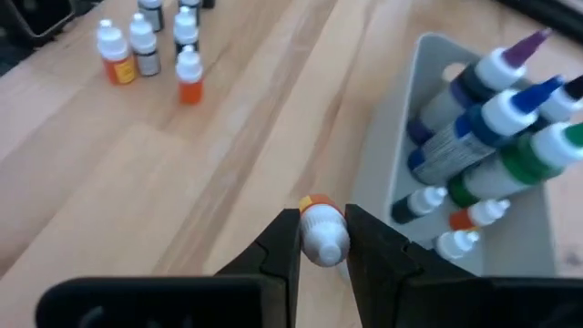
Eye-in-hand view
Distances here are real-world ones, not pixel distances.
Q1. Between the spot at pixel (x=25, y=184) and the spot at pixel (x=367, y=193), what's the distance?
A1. 0.212 m

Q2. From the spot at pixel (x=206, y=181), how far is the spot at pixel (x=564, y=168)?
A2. 0.239 m

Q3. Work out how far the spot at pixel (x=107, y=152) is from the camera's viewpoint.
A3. 0.200 m

